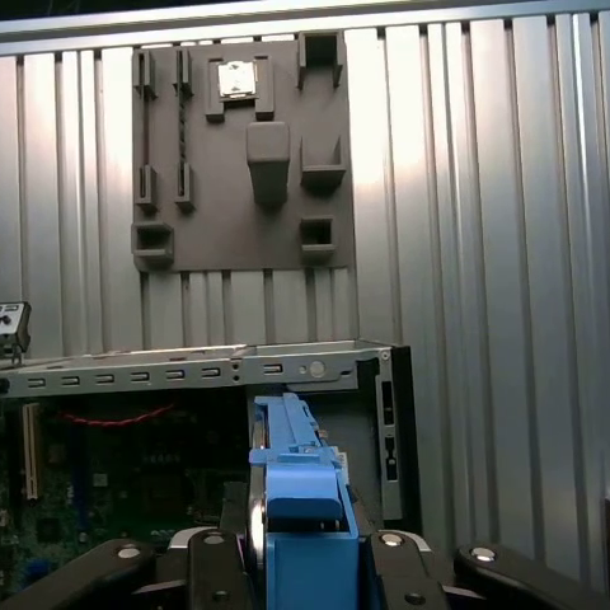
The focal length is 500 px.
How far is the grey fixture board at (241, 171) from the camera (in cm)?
48.2
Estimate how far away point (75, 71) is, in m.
0.497
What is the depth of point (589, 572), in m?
0.456
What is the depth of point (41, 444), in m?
0.464
